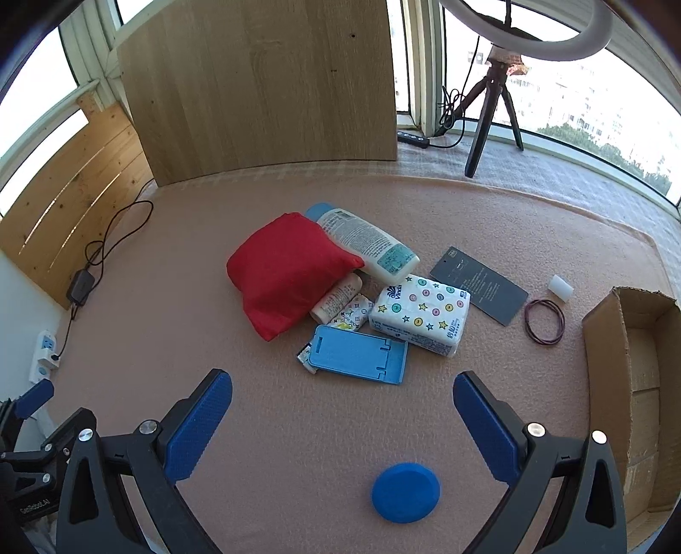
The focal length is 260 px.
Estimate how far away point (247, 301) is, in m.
0.211
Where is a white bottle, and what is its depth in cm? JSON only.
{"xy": [366, 244], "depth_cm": 22.8}
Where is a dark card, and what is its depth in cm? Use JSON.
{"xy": [479, 285], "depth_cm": 23.3}
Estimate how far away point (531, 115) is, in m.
0.329
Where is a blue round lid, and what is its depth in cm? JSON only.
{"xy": [405, 492], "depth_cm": 14.4}
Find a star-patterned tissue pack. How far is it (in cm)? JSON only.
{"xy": [422, 313], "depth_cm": 19.8}
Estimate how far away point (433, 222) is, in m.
0.284
